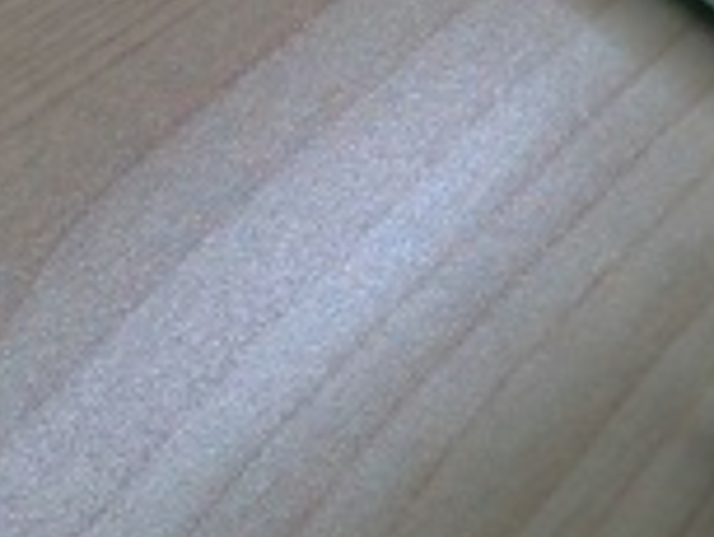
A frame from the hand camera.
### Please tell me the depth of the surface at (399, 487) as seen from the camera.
The surface at (399, 487) sits about 97 millimeters away.

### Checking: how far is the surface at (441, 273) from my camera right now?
Around 108 millimeters.

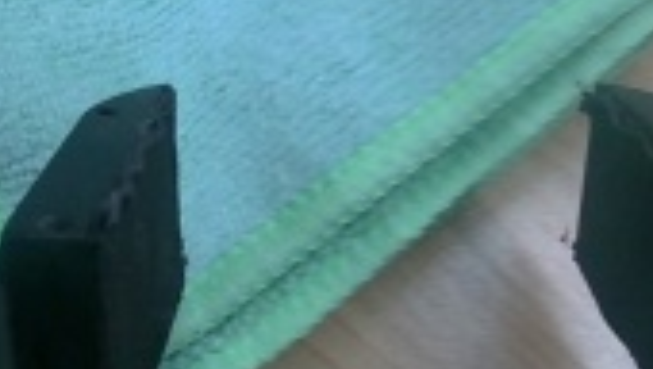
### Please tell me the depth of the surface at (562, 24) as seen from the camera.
The surface at (562, 24) sits about 108 millimeters away.

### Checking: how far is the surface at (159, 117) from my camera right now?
Around 87 millimeters.

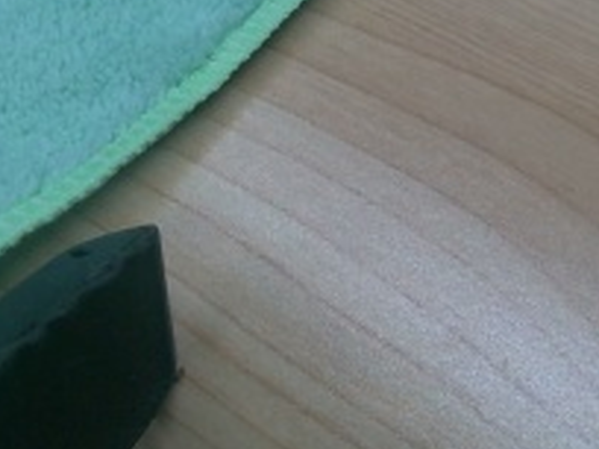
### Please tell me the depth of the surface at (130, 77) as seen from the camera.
The surface at (130, 77) sits about 125 millimeters away.

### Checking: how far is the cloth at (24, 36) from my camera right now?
Around 133 millimeters.

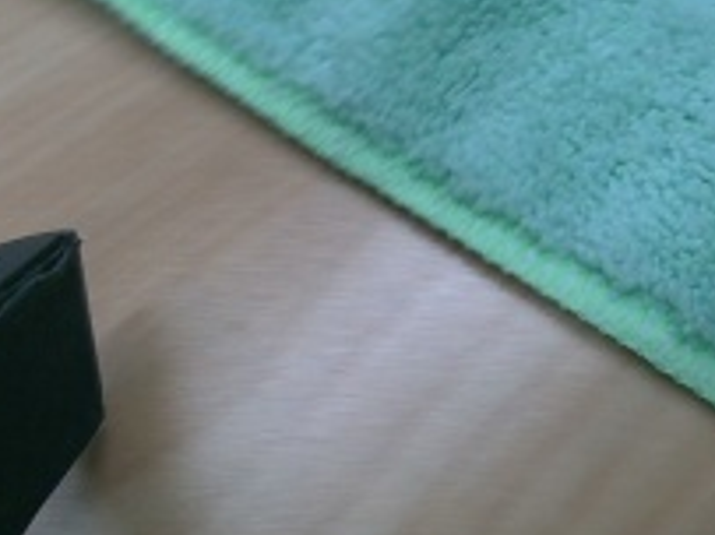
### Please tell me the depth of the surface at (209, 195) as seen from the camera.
The surface at (209, 195) sits about 111 millimeters away.

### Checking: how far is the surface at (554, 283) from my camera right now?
Around 102 millimeters.

